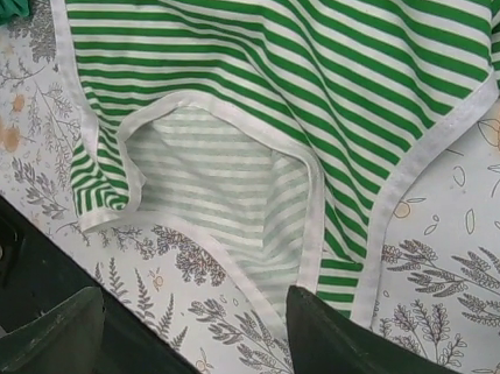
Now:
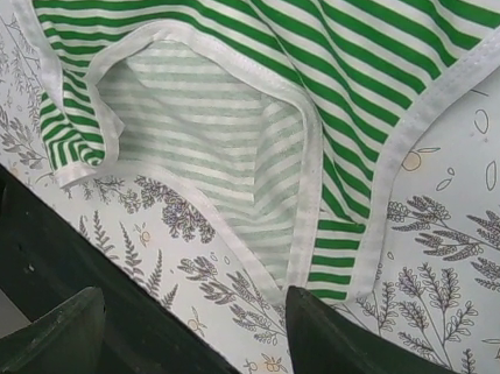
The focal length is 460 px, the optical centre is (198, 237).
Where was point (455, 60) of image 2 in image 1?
[433, 123]
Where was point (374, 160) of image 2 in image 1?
[370, 207]
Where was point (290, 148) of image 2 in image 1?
[296, 197]
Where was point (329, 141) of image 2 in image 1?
[330, 190]
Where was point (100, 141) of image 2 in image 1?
[126, 188]
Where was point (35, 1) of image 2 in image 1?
[80, 70]
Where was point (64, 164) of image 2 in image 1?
[89, 210]
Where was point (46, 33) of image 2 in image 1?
[86, 95]
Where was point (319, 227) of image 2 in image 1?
[322, 266]
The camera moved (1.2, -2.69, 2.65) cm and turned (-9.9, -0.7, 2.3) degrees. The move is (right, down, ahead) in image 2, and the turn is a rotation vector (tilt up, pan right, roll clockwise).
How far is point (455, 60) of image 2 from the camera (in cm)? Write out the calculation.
Same point in image 1: (433, 123)
Lens distortion: small
Corrected for the turn = (433, 123) rotated by (9.9, 0.7, -2.3) degrees = (449, 22)
Parallax in y = 22 - 60 = -38 px
Pixels from centre = 22 - 237 = -215 px
Depth = (focal length * move down - pixels from centre * move ahead) / parallax = (460 * (-2.69) - (-215) * 2.65) / (-38) = (-1237.4 - (-569.75)) / (-38) = -667.65 / (-38) = 17.6 cm
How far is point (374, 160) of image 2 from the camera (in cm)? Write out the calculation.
Same point in image 1: (370, 207)
Lens distortion: small
Corrected for the turn = (370, 207) rotated by (9.9, 0.7, -2.3) degrees = (378, 118)
Parallax in y = 118 - 160 = -42 px
Pixels from centre = 118 - 237 = -119 px
Depth = (focal length * move down - pixels from centre * move ahead) / parallax = (460 * (-2.69) - (-119) * 2.65) / (-42) = (-1237.4 - (-315.35)) / (-42) = -922.05 / (-42) = 22.0 cm
